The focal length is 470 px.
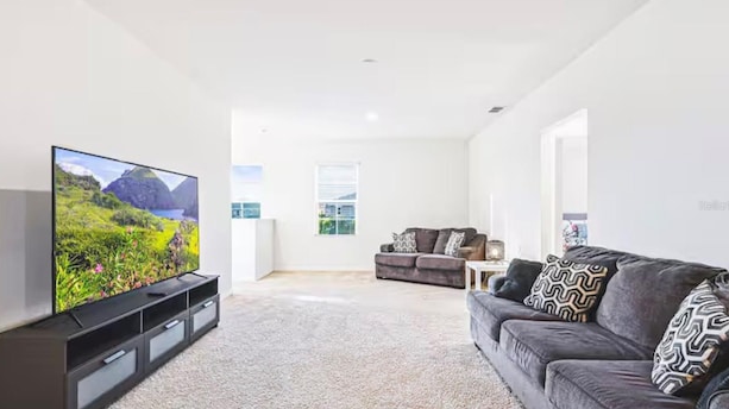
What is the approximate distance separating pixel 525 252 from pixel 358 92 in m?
2.68

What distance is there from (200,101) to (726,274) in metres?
4.76

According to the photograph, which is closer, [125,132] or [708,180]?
[708,180]

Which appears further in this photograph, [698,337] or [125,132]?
[125,132]

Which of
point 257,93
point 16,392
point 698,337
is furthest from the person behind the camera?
point 257,93

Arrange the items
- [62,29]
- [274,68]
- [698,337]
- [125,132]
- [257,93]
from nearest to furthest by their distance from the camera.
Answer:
[698,337] < [62,29] < [125,132] < [274,68] < [257,93]

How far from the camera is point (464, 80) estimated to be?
15.7 feet

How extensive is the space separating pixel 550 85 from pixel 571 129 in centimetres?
53

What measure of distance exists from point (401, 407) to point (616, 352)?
45.8 inches

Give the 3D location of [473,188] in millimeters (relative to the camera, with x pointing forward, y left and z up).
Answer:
(8421, -1966, 288)

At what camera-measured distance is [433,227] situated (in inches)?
348

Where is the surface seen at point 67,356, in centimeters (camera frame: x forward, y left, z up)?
(236, 148, -76)

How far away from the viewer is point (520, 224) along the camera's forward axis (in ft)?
18.7

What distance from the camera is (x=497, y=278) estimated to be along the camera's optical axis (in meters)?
3.87

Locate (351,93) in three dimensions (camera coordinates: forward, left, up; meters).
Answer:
(5.30, 0.15, 1.25)

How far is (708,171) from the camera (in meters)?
2.45

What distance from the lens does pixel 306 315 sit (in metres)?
4.96

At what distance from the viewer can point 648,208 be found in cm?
298

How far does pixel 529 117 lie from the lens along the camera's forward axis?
5344 mm

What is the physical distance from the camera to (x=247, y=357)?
357 centimetres

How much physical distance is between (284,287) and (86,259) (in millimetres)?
4397

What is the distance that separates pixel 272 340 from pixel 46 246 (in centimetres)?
191
